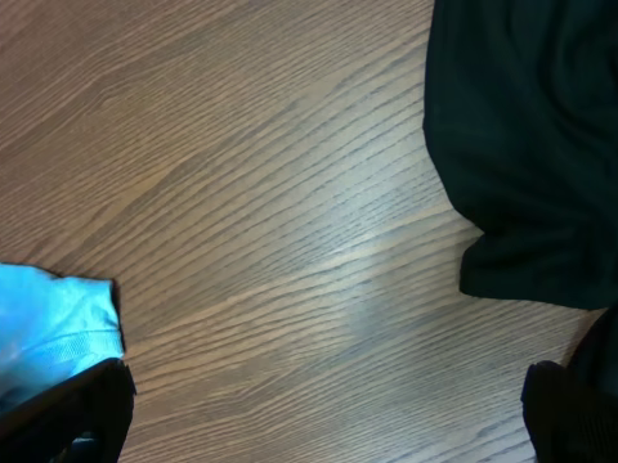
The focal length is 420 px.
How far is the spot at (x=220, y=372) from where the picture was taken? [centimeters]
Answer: 35.5 cm
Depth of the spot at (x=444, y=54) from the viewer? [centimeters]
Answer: 28.9 cm
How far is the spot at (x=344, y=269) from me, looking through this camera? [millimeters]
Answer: 323 mm
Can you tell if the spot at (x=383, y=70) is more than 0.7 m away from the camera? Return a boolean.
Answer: false
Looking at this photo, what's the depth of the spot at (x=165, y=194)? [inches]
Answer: 14.1 in
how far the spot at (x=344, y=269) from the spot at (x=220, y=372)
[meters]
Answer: 0.139 m
